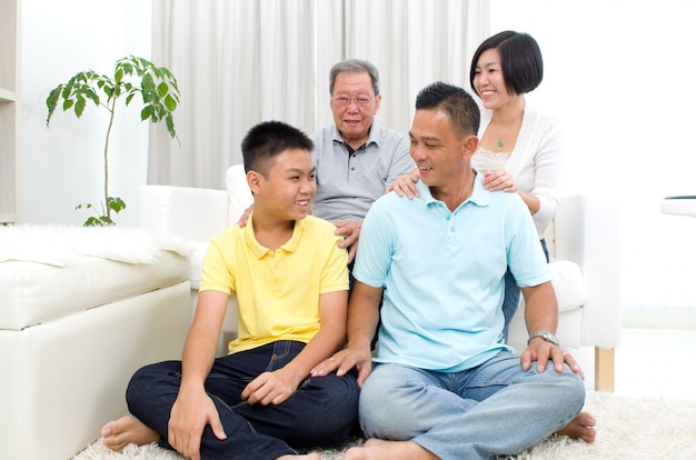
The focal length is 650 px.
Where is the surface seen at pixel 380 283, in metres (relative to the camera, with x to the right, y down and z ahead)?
(0.08, 0.13, 1.52)

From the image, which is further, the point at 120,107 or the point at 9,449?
the point at 120,107

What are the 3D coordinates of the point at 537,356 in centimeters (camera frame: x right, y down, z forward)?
(39, 26, 133)

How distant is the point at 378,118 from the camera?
3316 mm

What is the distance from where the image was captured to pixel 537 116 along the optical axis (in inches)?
78.9

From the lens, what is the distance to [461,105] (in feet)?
4.74

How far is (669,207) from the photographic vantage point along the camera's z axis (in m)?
1.33

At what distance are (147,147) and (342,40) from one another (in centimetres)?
127

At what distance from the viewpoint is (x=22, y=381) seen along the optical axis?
1120 mm

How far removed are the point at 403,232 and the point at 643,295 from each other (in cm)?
229

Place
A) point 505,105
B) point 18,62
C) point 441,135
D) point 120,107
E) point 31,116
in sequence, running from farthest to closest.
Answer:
point 120,107, point 31,116, point 18,62, point 505,105, point 441,135

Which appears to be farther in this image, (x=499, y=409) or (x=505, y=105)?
(x=505, y=105)

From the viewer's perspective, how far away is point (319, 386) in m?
1.31

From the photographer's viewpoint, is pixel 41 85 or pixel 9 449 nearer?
pixel 9 449

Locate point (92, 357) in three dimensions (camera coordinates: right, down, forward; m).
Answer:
(-0.52, 0.26, 1.32)

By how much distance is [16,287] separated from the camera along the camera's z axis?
3.69ft

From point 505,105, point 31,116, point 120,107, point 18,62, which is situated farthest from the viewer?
point 120,107

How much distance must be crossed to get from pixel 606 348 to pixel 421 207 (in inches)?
34.5

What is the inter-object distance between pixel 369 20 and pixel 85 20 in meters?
1.49

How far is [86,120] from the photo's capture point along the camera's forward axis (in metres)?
3.39

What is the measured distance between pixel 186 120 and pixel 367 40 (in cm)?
106

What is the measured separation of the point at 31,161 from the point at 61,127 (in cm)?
28

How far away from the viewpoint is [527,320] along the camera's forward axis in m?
1.47
